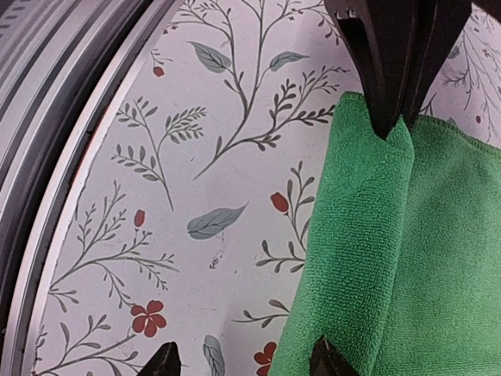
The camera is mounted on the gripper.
Right or left: which way to slide the gripper toward the green towel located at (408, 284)? Tell me briefly.
=> For the green towel, it's right.
How far is the green towel beyond where the jaws currently end, along the gripper axis? Roughly is fine. Tell me briefly.
=> Estimated 34 millimeters.
